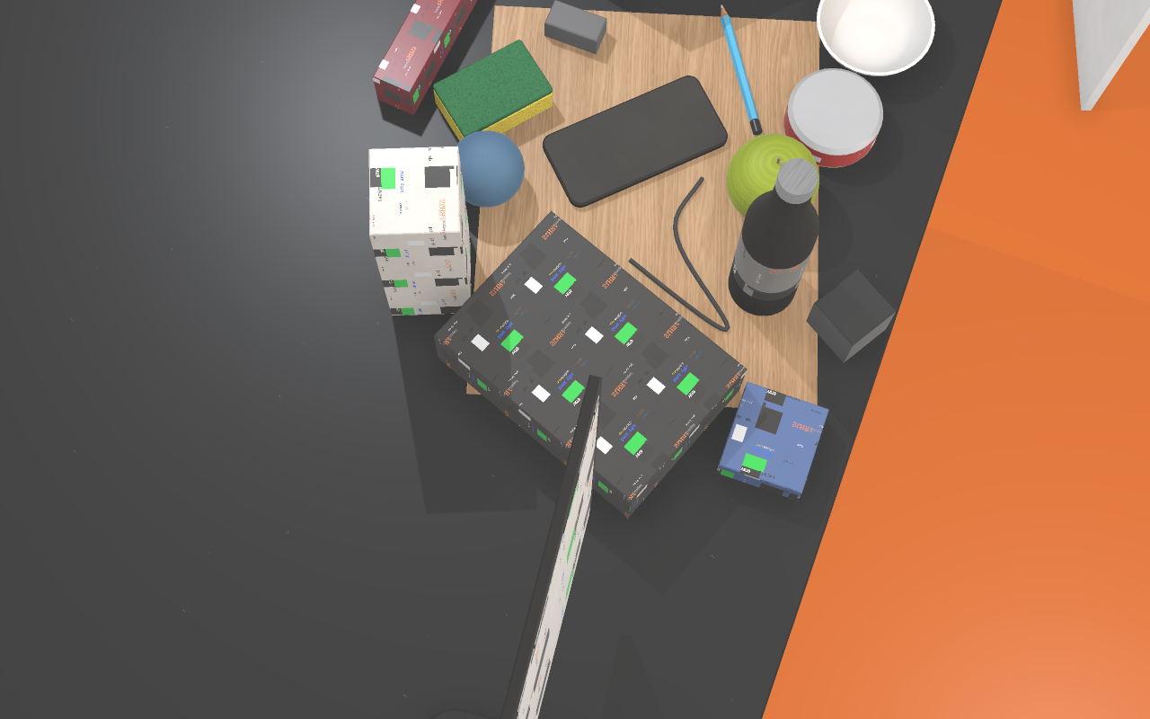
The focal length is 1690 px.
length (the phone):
16 cm.
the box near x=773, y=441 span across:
7 cm.
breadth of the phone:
7 cm.
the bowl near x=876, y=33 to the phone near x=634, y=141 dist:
25 cm.
